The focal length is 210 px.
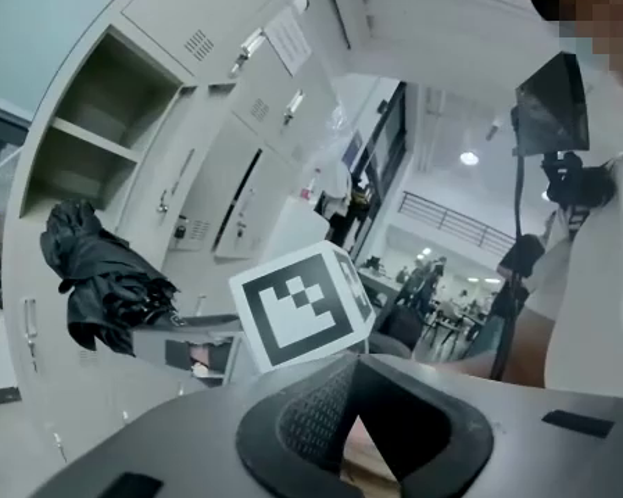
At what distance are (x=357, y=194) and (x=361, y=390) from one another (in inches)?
79.49

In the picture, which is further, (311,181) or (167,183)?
(311,181)

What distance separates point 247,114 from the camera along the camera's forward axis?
62.4cm

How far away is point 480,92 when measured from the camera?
1.03 metres

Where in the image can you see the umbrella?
(99, 280)

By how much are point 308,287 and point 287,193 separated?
3.025ft

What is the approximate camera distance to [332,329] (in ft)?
0.38

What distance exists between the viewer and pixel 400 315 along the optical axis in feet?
5.08

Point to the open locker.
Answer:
(99, 128)

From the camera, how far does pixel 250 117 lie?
63.9 centimetres

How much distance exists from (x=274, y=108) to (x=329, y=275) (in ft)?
2.60

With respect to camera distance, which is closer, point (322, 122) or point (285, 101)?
point (285, 101)

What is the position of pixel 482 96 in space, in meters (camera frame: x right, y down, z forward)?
(1.224, -1.186, 1.045)

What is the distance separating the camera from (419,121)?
4.18 meters

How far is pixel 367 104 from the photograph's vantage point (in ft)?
6.76

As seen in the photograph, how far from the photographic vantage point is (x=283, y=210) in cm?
102.0

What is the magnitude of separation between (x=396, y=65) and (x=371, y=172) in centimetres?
262.5

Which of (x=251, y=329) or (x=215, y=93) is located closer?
(x=251, y=329)

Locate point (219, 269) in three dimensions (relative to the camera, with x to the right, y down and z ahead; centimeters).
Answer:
(-36.6, 8.1, 82.1)
